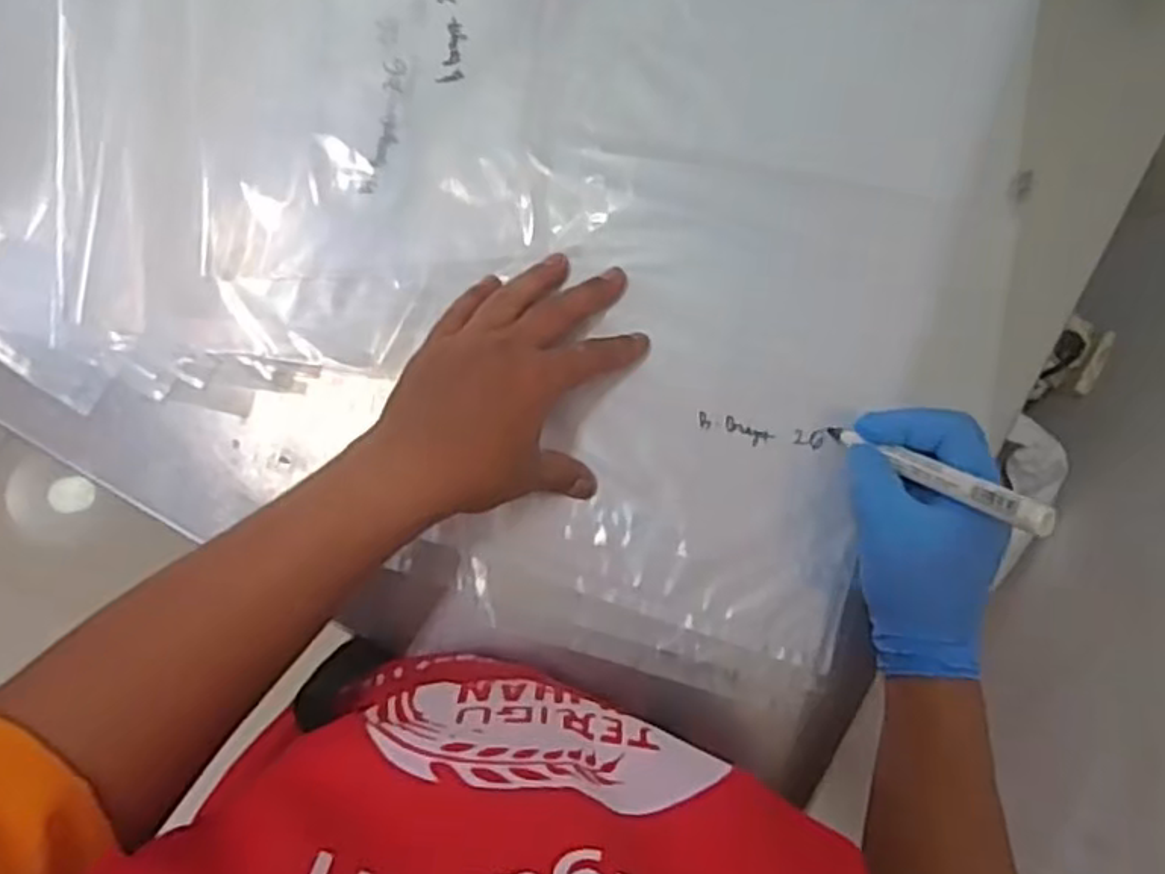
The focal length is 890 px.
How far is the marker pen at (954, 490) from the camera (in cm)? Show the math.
Edge pixels: (827, 431), (1054, 527)
True size across the view ~ 13.0 cm
Size in the image = sqrt((1054 - 827)**2 + (527 - 431)**2) = 246 px
Depth = focal length * true size / size in the image = 890 * 13.0 / 246 = 47.0 cm
